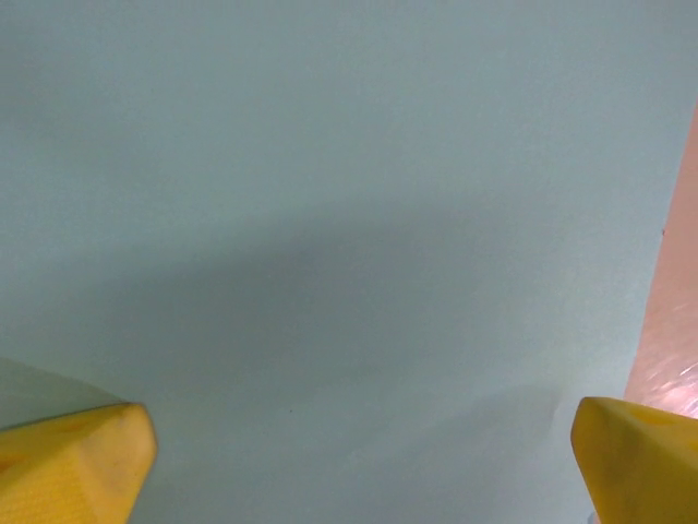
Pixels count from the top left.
Input: Which is further off, pixel (423,122) or pixel (301,481)?
Output: Pixel (301,481).
Input: distance from camera to pixel (479,340)?
Output: 10.6 cm.
Input: How far is pixel (505,83) to pixel (420,268)?
Output: 4.1 cm.
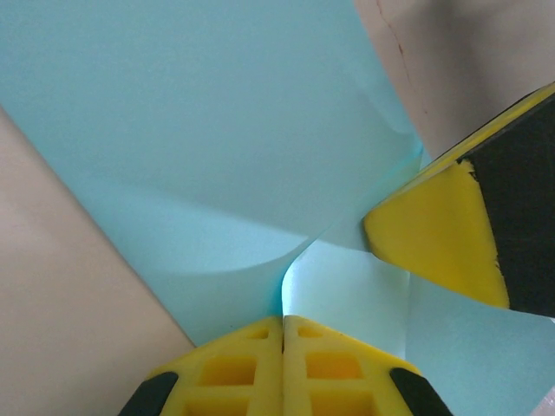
Input: Which is further off, pixel (265,101) or pixel (46,171)?
Output: Pixel (265,101).
Input: distance from camera to pixel (80,293)?
Output: 7.6 cm.
Input: How far is pixel (282,178) to pixel (412,140)?
Output: 5.4 cm.
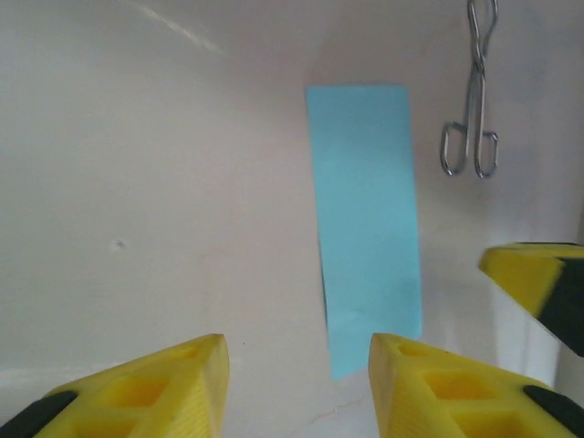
Input: Which is further off, pixel (557,86) or pixel (91,82)?
Output: Pixel (557,86).
Input: distance from camera to pixel (30,182)?
Output: 13.2 cm.
Input: How far is pixel (30,182) to pixel (167,288)?
Output: 7.1 cm.
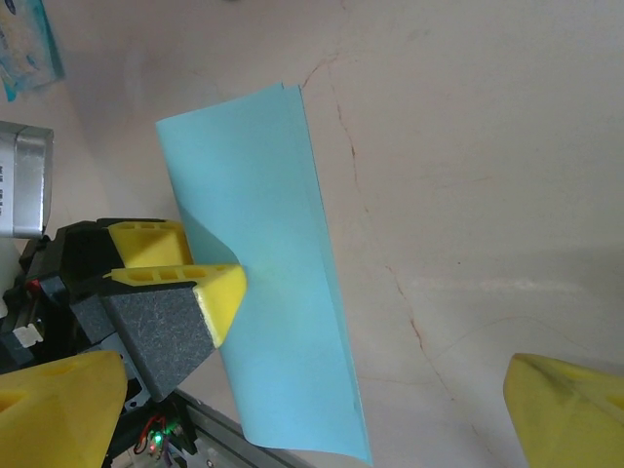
Input: Which is further off, pixel (212,133) or pixel (556,58)?
Output: Pixel (212,133).
Input: distance from camera to pixel (379,147)?
Output: 13.8 cm.
Input: How far is pixel (581,337) to pixel (379,147)?
Output: 8.7 cm.
